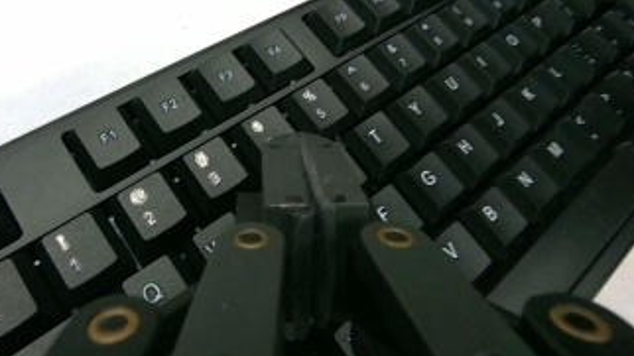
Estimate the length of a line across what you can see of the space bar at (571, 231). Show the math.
Actual size: about 1.6 cm
Endpoints: (556, 218), (597, 255)
Size in the image = sqrt((597 - 556)^2 + (255 - 218)^2) = 55 px
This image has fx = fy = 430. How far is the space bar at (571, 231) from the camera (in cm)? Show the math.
Depth = focal length * actual size / size in the image = 430 * 1.6 / 55 = 12.5 cm
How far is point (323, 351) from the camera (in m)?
0.09
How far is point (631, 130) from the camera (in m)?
0.15
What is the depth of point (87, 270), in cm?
9.7
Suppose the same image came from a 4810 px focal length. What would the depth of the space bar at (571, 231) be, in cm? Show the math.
Depth = focal length * actual size / size in the image = 4810 * 1.6 / 55 = 139.9 cm
